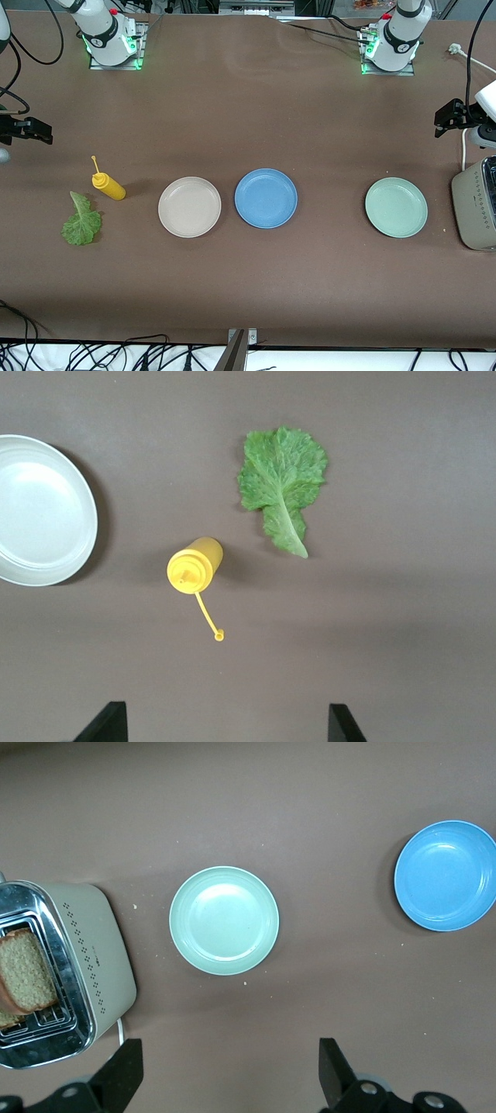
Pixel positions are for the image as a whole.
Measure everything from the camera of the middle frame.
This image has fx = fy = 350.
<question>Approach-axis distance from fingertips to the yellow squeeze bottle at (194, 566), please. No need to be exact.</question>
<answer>0.19 m</answer>
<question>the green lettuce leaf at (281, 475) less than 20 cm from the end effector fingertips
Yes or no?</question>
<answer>no</answer>
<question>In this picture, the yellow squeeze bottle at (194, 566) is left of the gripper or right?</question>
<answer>left</answer>
